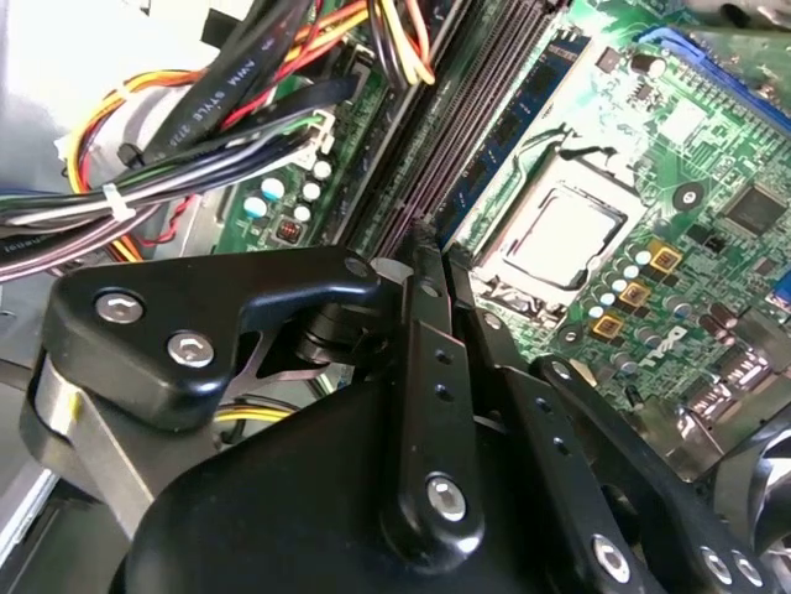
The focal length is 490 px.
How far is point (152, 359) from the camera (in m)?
0.066
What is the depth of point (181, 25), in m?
0.110
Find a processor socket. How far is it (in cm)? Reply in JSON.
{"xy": [575, 213], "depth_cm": 18.5}
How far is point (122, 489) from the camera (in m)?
0.064
